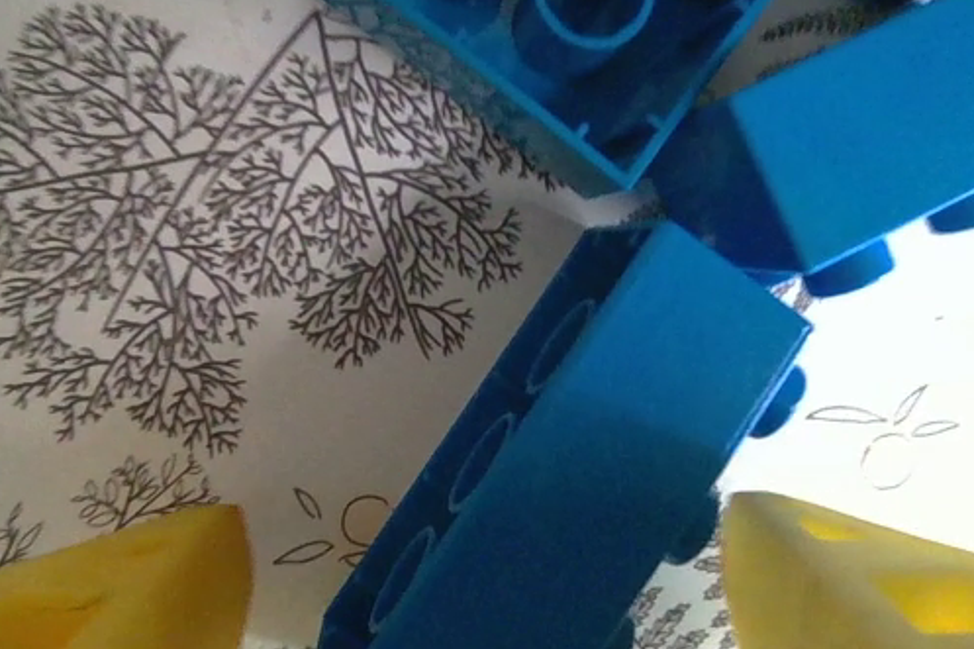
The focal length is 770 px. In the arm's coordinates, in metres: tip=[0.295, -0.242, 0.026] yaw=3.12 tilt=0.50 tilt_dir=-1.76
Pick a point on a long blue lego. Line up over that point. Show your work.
Long blue lego: pixel (592, 453)
Where the gripper would land: (485, 537)
Gap right in the image ~ 0.009 m
Gap up in the image ~ 0.015 m
Image right, in the arm's axes = (cos(yaw), sin(yaw)) = (cos(3.12), sin(3.12)) = (-1.000, 0.022)
Image up, in the arm's axes = (-sin(yaw), cos(yaw)) = (-0.022, -1.000)
Move = gap right * image right + gap up * image up = 0.009 * (-1.000, 0.022) + 0.015 * (-0.022, -1.000) = (-0.009, -0.015) m
New position = tip + move = (0.295, -0.242) + (-0.009, -0.015) = (0.286, -0.257) m
Length of the move = sqrt((-0.009)**2 + (-0.015)**2) = 0.017 m
Lined up before the move (within 0.02 m)? 0.017 < 0.02, so yes
